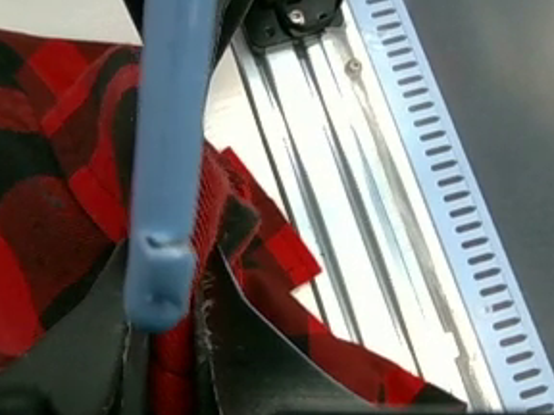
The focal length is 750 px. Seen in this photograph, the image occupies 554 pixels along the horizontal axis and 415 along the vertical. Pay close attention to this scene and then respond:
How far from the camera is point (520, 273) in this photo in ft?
1.72

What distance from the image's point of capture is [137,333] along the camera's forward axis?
0.10 m

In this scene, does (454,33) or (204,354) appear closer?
(204,354)

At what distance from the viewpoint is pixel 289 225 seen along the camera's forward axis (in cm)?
50.0

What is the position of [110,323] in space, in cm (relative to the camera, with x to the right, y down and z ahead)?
(-2.2, 1.5, 9.9)

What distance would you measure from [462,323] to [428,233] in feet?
0.20

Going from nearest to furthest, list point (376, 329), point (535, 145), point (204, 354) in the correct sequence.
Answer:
point (204, 354)
point (376, 329)
point (535, 145)

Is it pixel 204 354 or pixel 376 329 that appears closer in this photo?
pixel 204 354

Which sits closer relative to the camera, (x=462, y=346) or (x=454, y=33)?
(x=462, y=346)

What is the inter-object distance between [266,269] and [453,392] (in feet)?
0.46

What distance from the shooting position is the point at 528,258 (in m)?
0.53

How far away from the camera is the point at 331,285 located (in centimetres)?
50.4

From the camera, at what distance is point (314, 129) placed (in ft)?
1.73

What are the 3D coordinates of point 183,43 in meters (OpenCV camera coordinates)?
(-0.011, -0.019, 0.087)

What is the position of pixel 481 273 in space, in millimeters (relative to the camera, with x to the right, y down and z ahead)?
(132, 43, 519)

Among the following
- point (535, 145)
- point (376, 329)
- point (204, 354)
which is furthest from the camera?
point (535, 145)

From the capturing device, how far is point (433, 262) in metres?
0.52

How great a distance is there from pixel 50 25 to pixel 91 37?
31 millimetres

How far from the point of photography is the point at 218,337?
9.6 cm

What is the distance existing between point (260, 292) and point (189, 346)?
0.37 meters

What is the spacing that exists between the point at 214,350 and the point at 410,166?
451mm

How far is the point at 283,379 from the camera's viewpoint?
0.08 metres

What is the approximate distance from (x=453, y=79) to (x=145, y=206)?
0.48m
